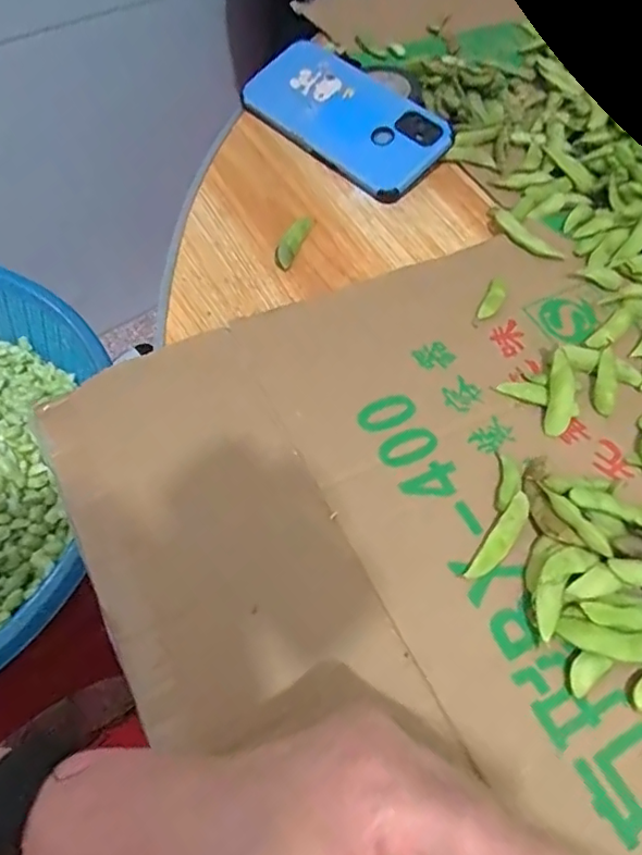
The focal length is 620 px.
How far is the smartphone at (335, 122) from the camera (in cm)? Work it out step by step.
Opposite edges: (270, 61), (427, 172)
Real size across the line of sight ≈ 14.6 cm
Apparent size = sqrt((427 - 270)^2 + (172 - 61)^2) = 192 px
Distance = focal length * real size / apparent size = 620 * 14.6 / 192 = 47.1 cm
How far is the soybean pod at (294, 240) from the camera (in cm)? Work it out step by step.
Opposite edges: (307, 216), (279, 267)
Real size across the line of sight ≈ 4.0 cm
Apparent size = sqrt((307 - 279)^2 + (267 - 216)^2) = 58 px
Distance = focal length * real size / apparent size = 620 * 4.0 / 58 = 42.8 cm
